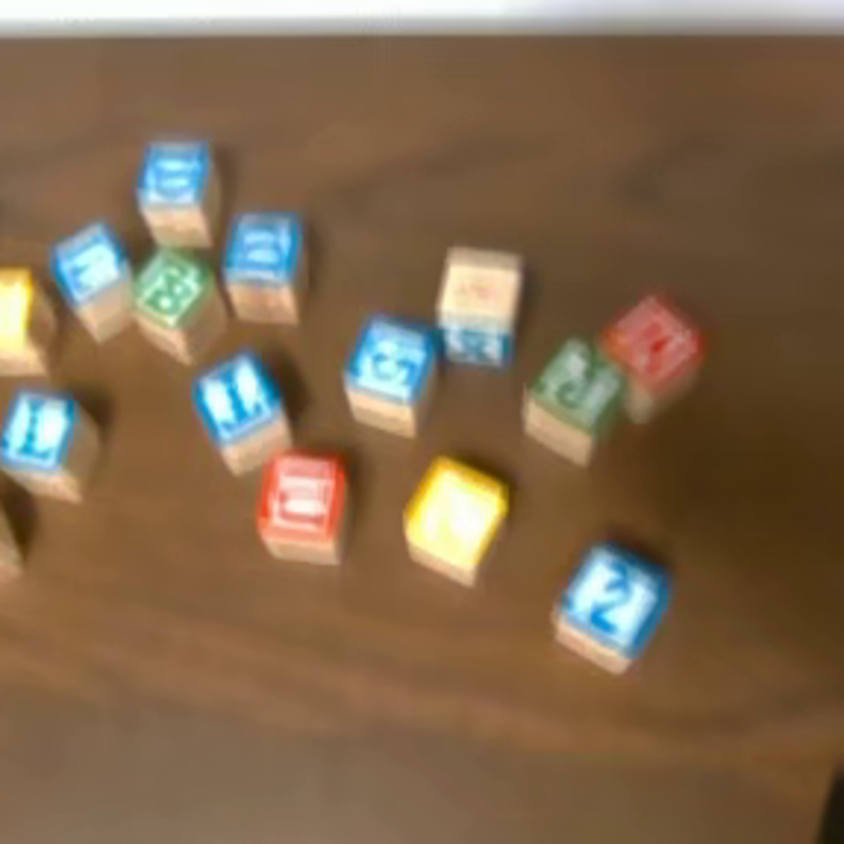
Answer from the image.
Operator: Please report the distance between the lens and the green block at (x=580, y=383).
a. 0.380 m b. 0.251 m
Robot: a
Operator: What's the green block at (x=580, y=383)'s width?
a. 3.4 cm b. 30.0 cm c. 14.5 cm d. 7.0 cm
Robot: a
